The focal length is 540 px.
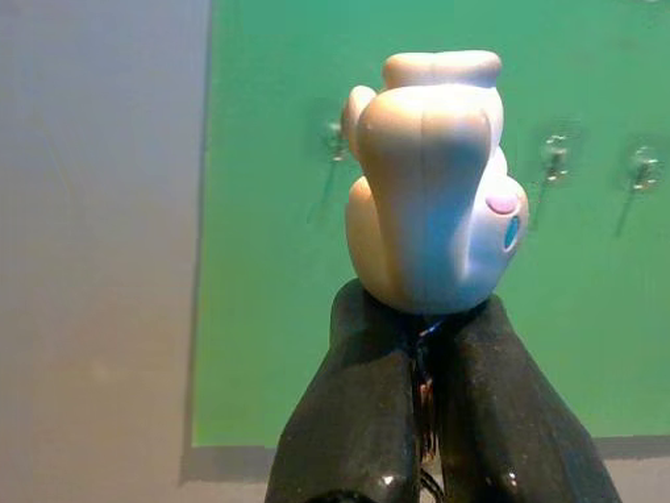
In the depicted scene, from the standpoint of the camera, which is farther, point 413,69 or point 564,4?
point 564,4

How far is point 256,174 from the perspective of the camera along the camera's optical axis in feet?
1.27

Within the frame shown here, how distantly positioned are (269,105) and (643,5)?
0.28 meters

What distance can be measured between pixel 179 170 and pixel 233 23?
0.11 m

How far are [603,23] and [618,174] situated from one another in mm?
122

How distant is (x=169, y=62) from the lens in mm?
353

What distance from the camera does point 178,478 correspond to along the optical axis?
0.54 m

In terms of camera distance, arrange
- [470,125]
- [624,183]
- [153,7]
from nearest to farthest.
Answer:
[470,125] < [153,7] < [624,183]

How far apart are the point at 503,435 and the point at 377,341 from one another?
0.071 ft

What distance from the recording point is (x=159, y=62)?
1.157 feet

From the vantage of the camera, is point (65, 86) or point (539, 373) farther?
point (65, 86)

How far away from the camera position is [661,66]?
0.40 metres

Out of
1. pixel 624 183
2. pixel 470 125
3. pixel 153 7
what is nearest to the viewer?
pixel 470 125

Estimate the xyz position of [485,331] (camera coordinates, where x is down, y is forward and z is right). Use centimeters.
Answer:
(1.1, 7.4, 2.1)

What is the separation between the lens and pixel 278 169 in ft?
1.27

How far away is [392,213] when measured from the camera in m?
0.07

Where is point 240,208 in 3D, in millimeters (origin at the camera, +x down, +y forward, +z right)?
(-30, 398, -68)

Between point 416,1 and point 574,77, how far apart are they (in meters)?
0.14

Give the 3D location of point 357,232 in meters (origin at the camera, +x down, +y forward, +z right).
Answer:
(-0.003, 0.077, 0.003)

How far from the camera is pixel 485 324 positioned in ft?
0.25

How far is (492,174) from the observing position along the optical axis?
73 millimetres

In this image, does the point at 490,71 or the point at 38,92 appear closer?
the point at 490,71

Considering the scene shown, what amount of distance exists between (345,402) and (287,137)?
1.085 feet
